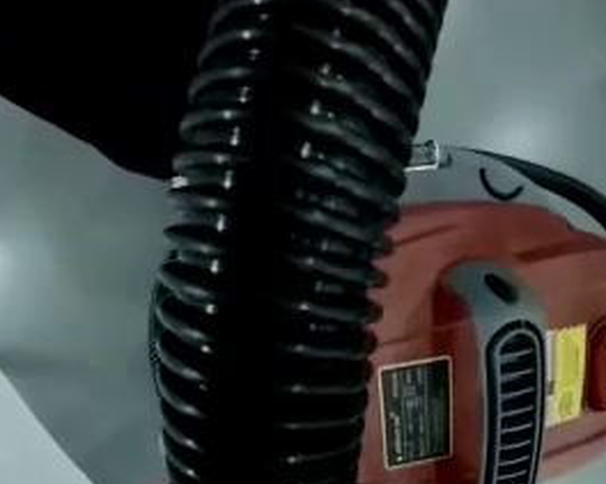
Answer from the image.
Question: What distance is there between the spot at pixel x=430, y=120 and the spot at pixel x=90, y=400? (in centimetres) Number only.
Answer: 86.6

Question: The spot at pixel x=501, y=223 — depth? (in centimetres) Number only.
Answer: 20.0

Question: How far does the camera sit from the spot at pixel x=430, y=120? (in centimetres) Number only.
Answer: 61.5

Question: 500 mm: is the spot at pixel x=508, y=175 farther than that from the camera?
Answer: nope

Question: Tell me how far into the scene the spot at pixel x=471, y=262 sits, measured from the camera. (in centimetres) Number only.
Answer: 16.8

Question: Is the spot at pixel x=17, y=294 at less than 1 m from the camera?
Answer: yep

